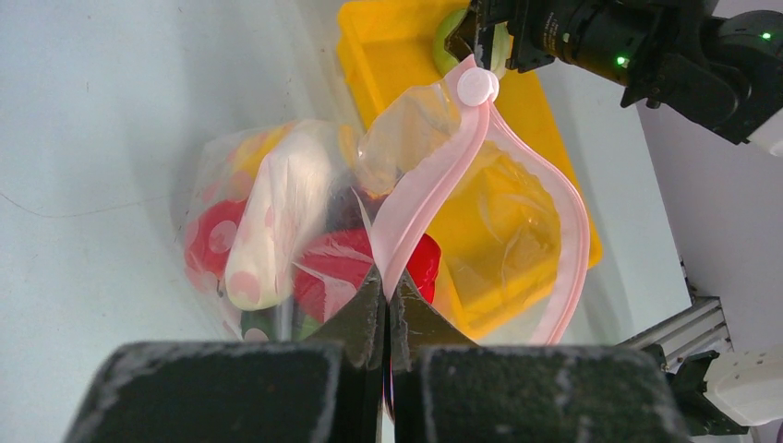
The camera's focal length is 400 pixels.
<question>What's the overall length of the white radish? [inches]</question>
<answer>I'd guess 5.6 inches.</answer>
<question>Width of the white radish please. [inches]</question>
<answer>2.0 inches or so.</answer>
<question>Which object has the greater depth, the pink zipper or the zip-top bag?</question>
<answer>The zip-top bag is further.</answer>
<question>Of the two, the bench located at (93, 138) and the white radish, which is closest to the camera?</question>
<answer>Pretty sure it's the white radish.</answer>
